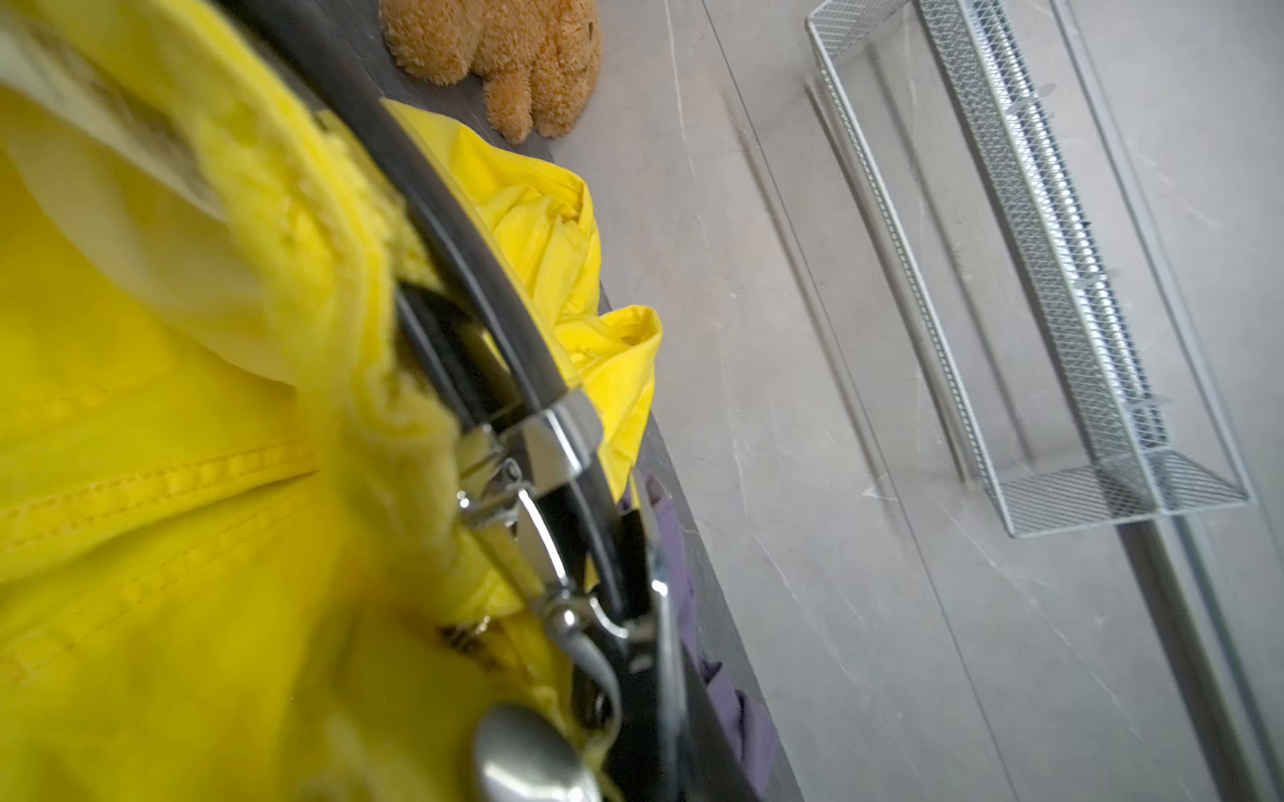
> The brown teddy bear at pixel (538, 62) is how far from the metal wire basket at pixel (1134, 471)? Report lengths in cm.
It comes to 65.2 cm.
